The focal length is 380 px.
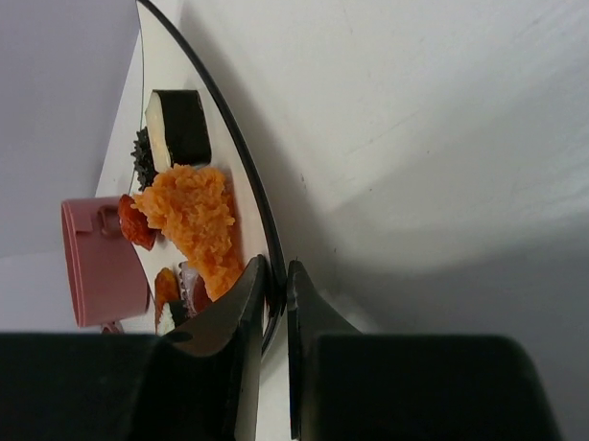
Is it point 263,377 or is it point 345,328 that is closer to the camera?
point 345,328

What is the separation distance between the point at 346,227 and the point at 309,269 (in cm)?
3.0

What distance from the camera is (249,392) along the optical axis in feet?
0.32

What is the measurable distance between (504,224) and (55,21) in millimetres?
380

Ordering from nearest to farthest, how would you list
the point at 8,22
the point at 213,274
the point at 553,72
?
the point at 553,72 → the point at 213,274 → the point at 8,22

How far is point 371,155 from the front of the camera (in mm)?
123

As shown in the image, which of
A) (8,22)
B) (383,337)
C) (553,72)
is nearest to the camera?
(383,337)

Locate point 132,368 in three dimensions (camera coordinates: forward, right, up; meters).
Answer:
(0.037, -0.016, -0.015)

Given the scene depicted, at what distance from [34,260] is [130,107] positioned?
2.416 feet

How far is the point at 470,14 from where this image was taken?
92 mm

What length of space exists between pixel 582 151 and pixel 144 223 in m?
0.28

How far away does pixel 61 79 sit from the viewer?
38.7 centimetres

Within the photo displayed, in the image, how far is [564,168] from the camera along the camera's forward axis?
0.08 metres

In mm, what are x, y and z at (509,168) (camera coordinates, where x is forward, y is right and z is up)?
(88, 51, 12)

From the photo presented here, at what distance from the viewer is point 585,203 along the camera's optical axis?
0.08 m

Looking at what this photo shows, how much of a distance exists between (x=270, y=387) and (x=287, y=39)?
16.9 cm

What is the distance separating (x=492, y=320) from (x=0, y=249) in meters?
1.04

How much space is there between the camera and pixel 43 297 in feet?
2.96

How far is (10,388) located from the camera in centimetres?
3.0

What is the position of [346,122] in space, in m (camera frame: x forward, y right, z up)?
(0.132, 0.018, 0.034)

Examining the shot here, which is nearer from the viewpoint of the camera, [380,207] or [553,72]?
[553,72]

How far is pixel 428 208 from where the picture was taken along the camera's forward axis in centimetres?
10.8

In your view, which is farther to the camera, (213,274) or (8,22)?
(8,22)
